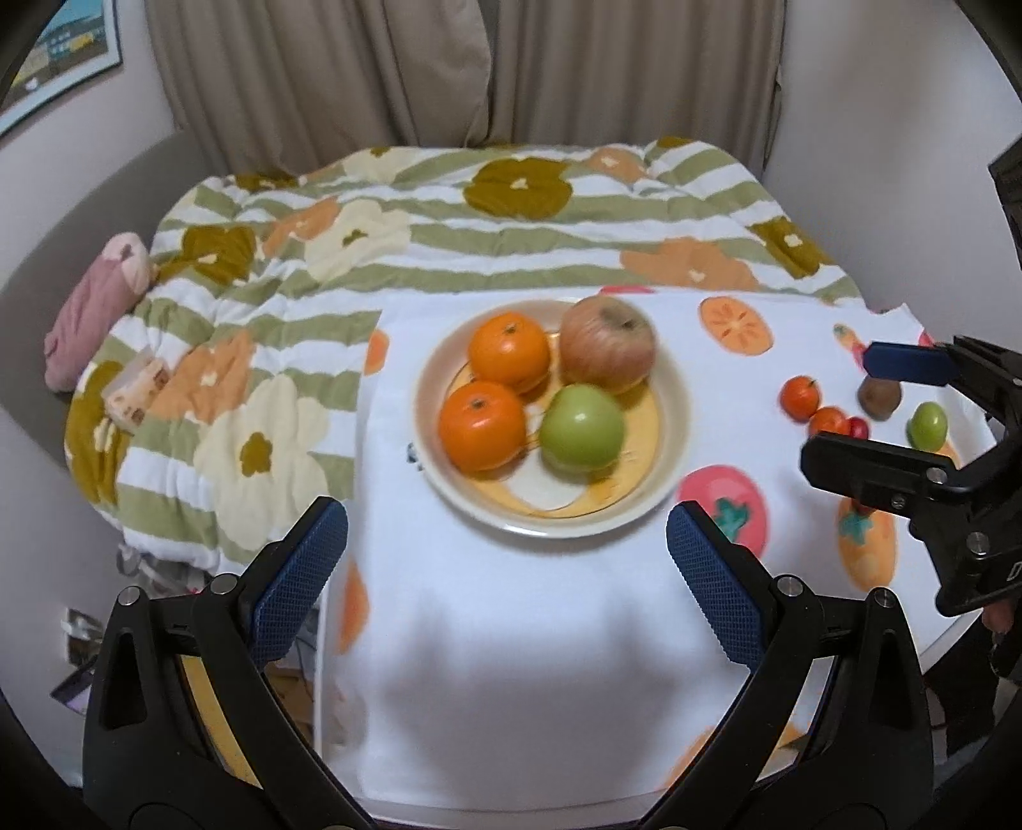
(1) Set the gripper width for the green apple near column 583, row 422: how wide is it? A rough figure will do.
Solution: 52 mm
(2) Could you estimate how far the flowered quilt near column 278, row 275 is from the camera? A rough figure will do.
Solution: 721 mm
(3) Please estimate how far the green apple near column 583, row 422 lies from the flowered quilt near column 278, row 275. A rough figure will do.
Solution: 780 mm
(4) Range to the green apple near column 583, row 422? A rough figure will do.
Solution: 226 mm
